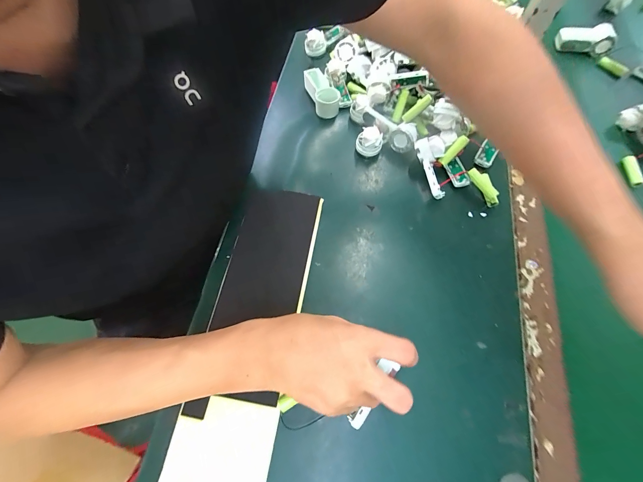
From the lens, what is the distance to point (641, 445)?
0.348 m

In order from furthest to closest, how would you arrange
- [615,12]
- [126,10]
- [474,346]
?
1. [615,12]
2. [474,346]
3. [126,10]

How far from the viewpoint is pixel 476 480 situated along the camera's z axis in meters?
0.294

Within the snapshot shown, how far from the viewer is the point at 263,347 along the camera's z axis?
0.261 m

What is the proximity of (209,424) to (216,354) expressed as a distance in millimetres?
118

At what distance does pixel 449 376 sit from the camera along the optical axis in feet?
1.104

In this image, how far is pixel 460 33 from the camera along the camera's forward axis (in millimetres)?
282

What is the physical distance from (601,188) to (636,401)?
1.038 ft

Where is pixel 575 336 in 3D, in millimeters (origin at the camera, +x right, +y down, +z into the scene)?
(372, 140, 428)

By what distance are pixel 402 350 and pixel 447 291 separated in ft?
0.505

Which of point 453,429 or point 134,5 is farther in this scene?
point 453,429

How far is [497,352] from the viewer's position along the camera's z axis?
1.135 feet

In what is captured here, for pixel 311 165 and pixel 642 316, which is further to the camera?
pixel 311 165

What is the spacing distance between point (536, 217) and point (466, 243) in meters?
0.118

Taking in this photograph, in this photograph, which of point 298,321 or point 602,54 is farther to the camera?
point 602,54

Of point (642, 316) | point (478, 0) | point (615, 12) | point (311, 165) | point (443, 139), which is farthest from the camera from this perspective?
point (615, 12)

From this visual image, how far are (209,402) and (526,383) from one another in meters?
0.359

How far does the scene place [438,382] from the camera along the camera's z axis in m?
0.334

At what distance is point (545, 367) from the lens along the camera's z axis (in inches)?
13.38

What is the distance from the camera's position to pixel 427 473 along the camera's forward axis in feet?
0.982

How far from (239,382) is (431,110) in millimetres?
475

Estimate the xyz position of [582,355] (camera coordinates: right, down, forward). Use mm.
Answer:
(373, 163, 416)

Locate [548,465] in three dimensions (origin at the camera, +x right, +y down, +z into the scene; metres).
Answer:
(0.234, 0.231, 0.300)
